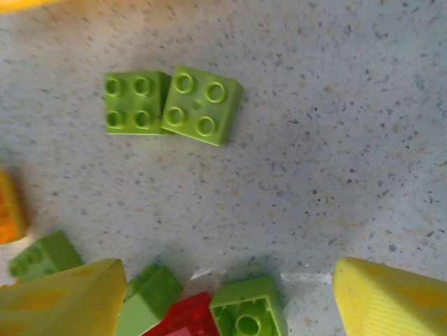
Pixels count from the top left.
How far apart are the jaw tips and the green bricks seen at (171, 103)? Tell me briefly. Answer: The separation between the fingertips and the green bricks seen at (171, 103) measures 8.2 centimeters.
